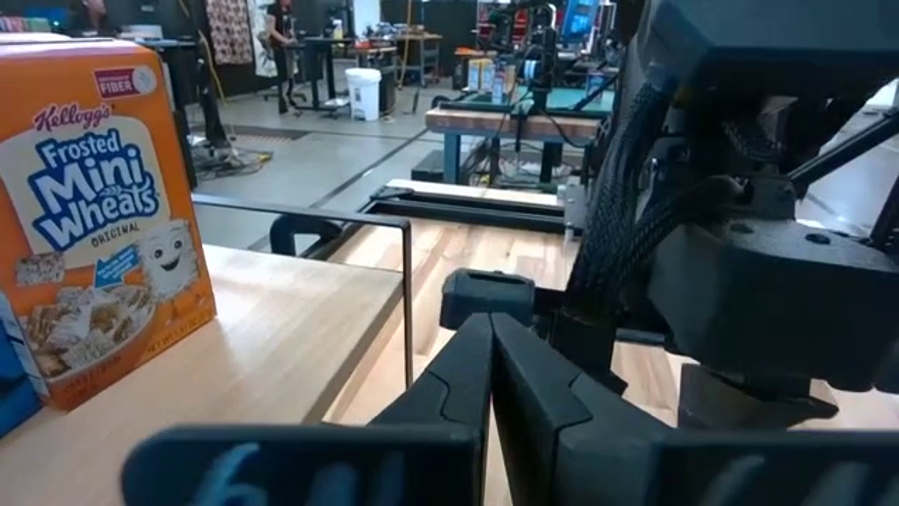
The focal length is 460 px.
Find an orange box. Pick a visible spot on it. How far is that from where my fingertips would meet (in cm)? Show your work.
Where the fingertips would meet: pixel (494, 336), depth ≈ 11.0 cm
Orange box: pixel (104, 276), depth ≈ 17.0 cm
Ahead = object depth − fingertip depth = 17.0 − 11.0 = 6.0 cm
Right of the fingertips ≈ -14.1 cm
Down from the fingertips ≈ -1.2 cm
Distance = √(ahead² + right² + down²) = √(6.0² + (-14.1)² + (-1.2)²) = 15.4 cm
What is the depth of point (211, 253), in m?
0.288
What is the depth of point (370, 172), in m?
3.997
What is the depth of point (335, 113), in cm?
612.9
